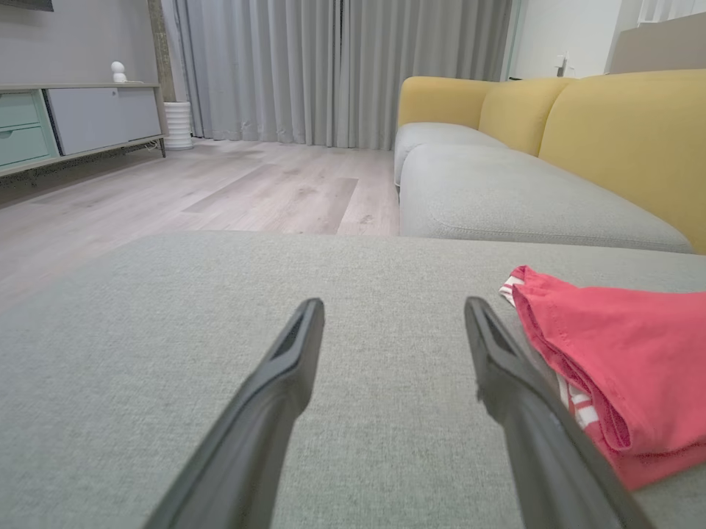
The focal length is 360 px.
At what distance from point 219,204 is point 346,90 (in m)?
2.189

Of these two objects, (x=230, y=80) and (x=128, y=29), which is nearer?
(x=128, y=29)

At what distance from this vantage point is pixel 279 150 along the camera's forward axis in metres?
3.287

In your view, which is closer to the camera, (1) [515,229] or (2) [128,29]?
(1) [515,229]

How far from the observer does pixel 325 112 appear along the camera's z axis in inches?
139.25

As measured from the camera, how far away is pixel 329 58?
10.995 feet

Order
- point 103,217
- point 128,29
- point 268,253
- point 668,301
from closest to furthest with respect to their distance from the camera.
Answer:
1. point 668,301
2. point 268,253
3. point 103,217
4. point 128,29

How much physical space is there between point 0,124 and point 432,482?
7.178 feet

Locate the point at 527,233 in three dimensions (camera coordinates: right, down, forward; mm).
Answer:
(321, -58, 636)

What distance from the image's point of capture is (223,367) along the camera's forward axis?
0.248m

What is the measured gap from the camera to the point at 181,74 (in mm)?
3473

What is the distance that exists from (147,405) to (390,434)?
5.74 inches

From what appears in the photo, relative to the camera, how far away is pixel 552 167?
112.8 cm

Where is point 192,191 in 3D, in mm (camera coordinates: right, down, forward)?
(-839, -383, 1999)

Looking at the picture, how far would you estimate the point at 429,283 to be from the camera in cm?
34.5

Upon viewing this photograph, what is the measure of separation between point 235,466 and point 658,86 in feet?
4.090

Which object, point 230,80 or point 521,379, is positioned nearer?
point 521,379

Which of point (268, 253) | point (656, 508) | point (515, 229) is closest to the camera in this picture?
point (656, 508)

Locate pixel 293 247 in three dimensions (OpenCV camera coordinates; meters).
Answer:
(-0.070, -0.020, 0.441)

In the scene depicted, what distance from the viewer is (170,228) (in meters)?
1.518

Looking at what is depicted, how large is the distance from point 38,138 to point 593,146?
235.1 cm

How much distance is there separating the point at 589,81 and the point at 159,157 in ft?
8.931

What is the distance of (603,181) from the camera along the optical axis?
3.404 ft
